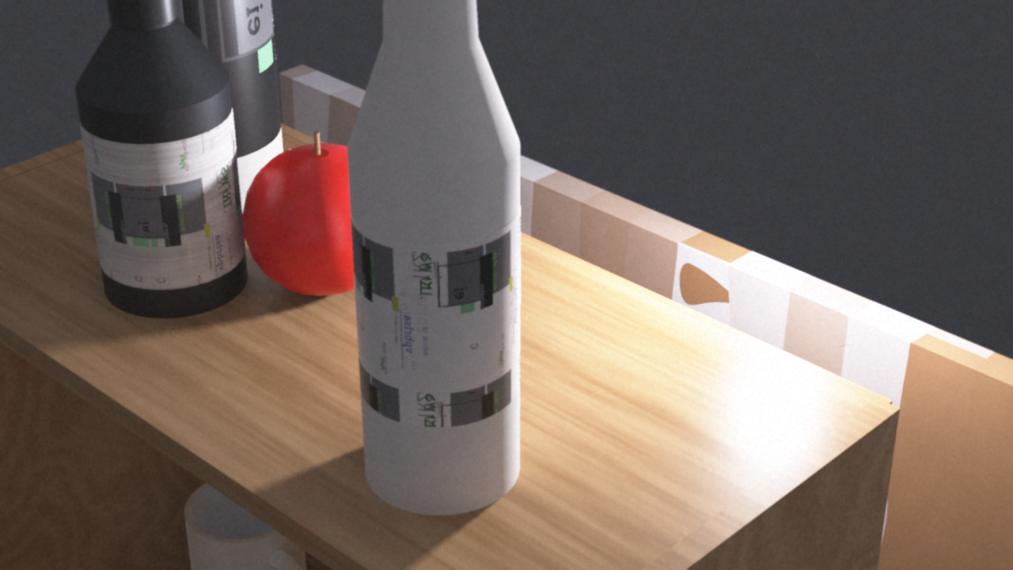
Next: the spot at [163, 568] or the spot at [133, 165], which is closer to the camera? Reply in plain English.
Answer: Between the spot at [163, 568] and the spot at [133, 165], the one closer to the camera is the spot at [133, 165].
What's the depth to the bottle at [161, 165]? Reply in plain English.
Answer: Along the camera's viewing axis, the bottle at [161, 165] is 27.9 inches out.
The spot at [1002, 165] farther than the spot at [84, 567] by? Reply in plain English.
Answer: Compared with the spot at [84, 567], the spot at [1002, 165] is farther from the lens by 98.5 inches.
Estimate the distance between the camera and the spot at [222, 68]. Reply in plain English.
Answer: The camera sees the spot at [222, 68] at a depth of 28.7 inches.
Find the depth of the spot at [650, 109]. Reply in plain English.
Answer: The scene depth at the spot at [650, 109] is 147.8 inches.
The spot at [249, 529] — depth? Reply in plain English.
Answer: In camera coordinates, the spot at [249, 529] has a depth of 40.8 inches.
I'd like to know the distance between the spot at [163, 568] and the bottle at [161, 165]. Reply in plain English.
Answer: The segment joining the spot at [163, 568] and the bottle at [161, 165] has a length of 16.5 inches.
